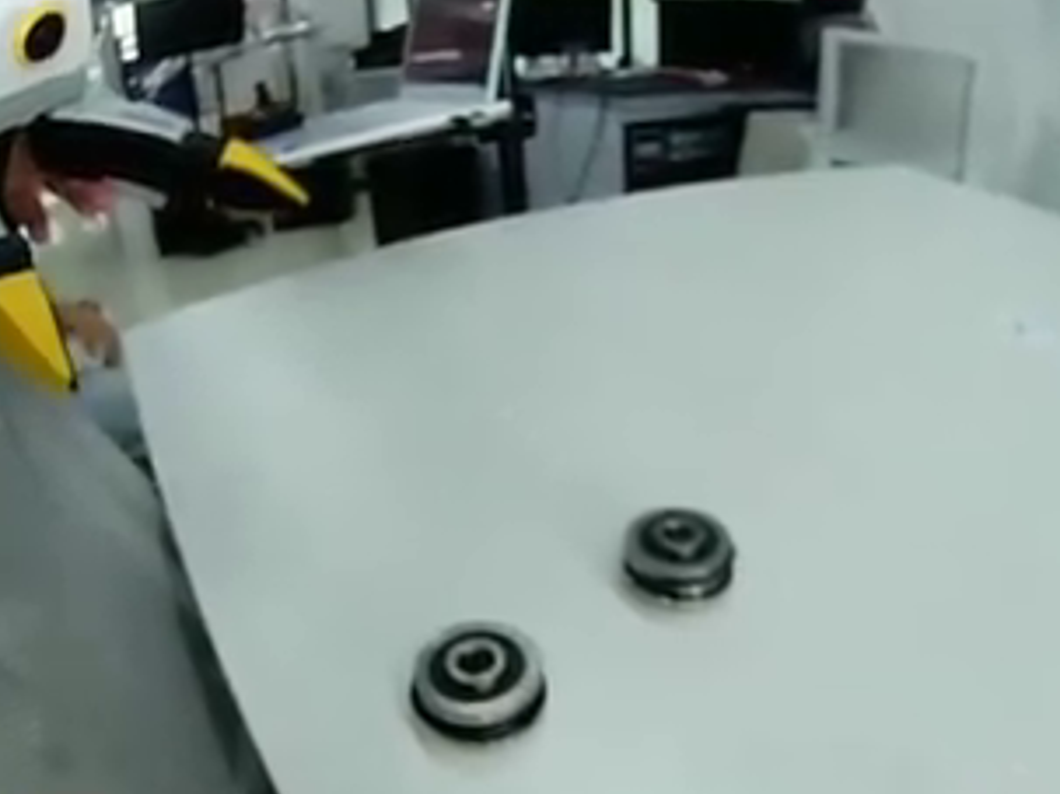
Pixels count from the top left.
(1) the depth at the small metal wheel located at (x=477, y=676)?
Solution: About 22.5 centimetres.
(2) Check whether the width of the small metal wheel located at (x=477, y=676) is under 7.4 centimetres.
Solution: Yep.
